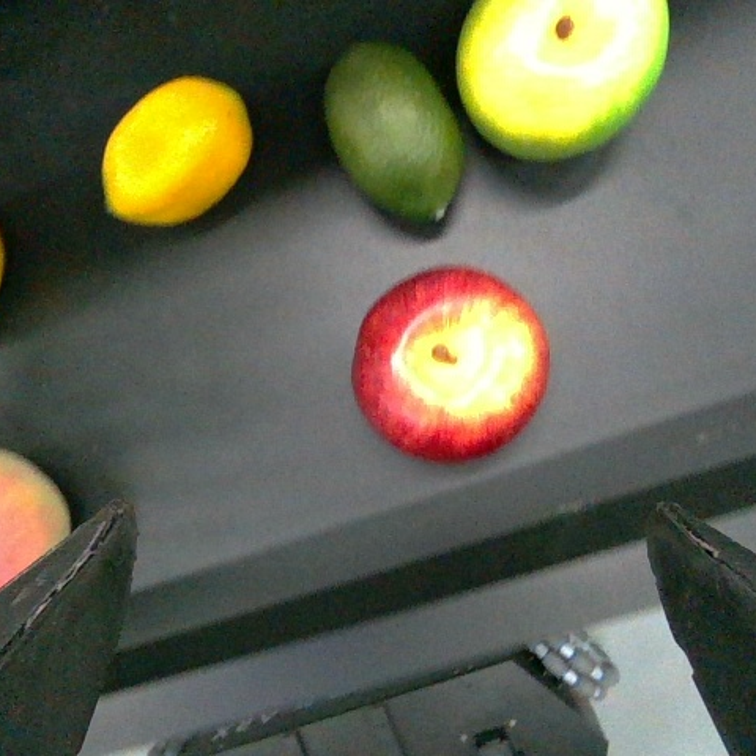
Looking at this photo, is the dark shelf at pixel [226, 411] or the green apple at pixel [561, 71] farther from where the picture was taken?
the dark shelf
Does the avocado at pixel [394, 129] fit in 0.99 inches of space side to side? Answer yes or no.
no
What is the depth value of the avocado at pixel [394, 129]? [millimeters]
273 millimeters
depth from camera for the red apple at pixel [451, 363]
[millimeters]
252 millimeters
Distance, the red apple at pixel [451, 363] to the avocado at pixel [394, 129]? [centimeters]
10.7 centimeters
